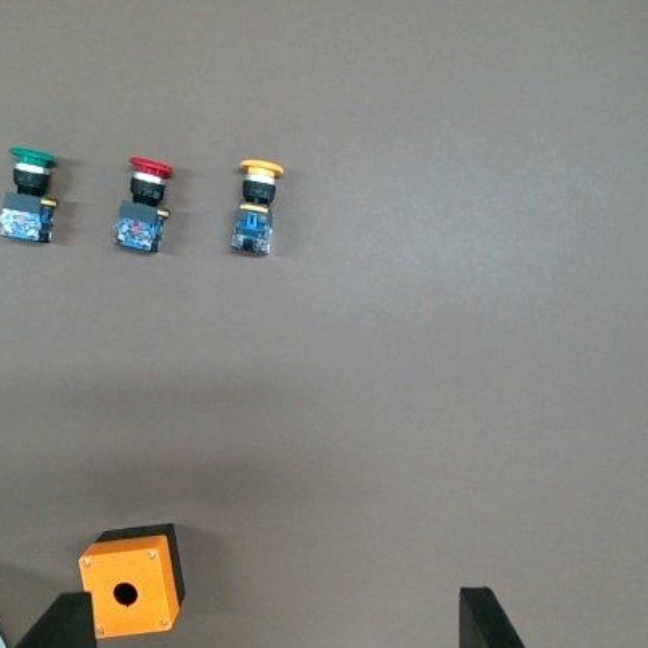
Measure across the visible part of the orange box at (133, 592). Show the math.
Physical size ≈ 9.1 cm
Edge pixels: (124, 530), (140, 632)
Size in pixels = sqrt((140 - 124)^2 + (632 - 530)^2) = 103 px
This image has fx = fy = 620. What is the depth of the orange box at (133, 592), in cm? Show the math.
Depth = focal length * physical size / size in pixels = 620 * 9.1 / 103 = 54.8 cm
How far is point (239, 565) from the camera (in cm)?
60.9
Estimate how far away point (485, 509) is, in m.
0.60
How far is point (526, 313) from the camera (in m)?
0.58
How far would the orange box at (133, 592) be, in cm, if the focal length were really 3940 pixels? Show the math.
Depth = focal length * physical size / size in pixels = 3940 * 9.1 / 103 = 348.1 cm
